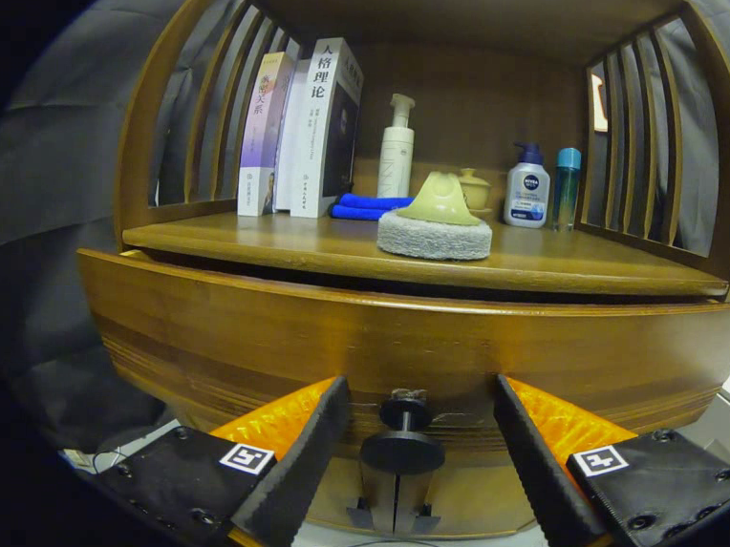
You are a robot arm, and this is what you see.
The point at <311, 67> and the point at <411, 103> differ in depth, and the closer of them is the point at <311, 67>.
The picture puts the point at <181, 277> at a depth of 15.6 cm.
The camera depth at the point at <375, 306> is 13.8 cm.
